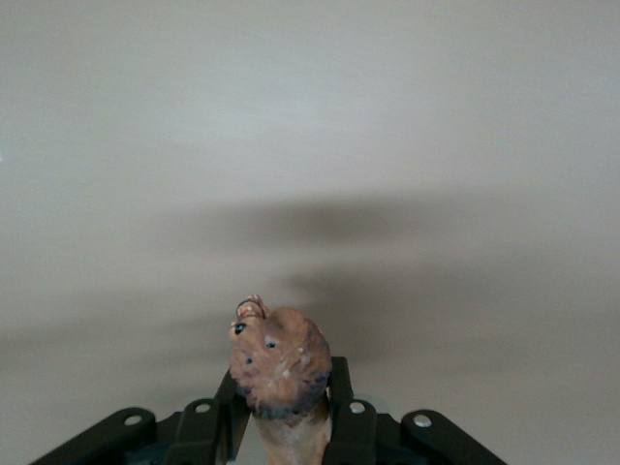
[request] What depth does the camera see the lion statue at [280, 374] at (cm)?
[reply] I'd estimate 12.2 cm.
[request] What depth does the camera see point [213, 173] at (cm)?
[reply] I'd estimate 24.0 cm.
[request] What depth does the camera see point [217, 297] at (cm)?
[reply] I'd estimate 25.6 cm.
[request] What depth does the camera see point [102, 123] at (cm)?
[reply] I'd estimate 23.4 cm.
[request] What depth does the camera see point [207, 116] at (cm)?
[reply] I'd estimate 23.3 cm.
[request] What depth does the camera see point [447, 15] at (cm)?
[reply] I'd estimate 22.3 cm.
